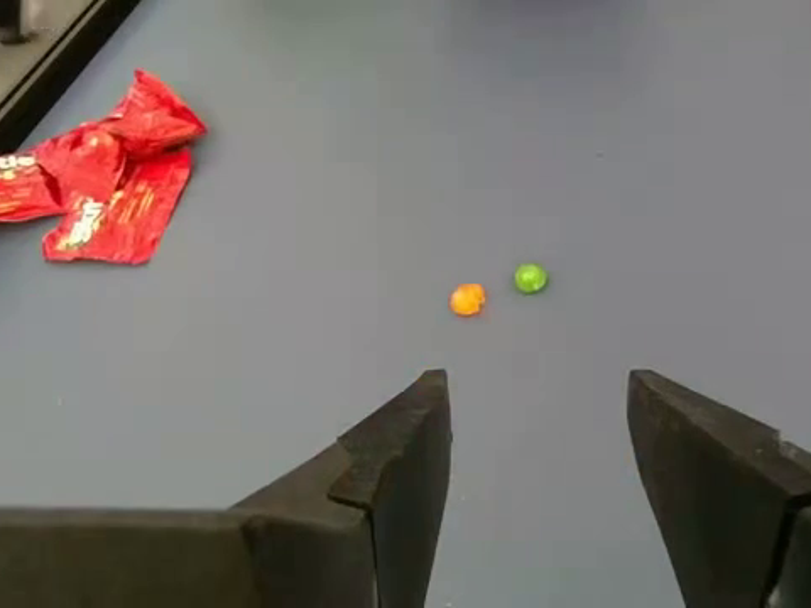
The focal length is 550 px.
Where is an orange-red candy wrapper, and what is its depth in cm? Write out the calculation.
Location: (110, 230)
Opposite edges: (78, 259), (190, 170)
Span in pixels = sqrt((190 - 78)^2 + (259 - 170)^2) = 143 px
True span: about 8.0 cm
Distance = focal length * true span / span in pixels = 550 * 8.0 / 143 = 30.8 cm
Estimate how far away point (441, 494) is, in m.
0.096
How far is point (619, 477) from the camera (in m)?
0.210
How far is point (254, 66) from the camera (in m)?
0.386
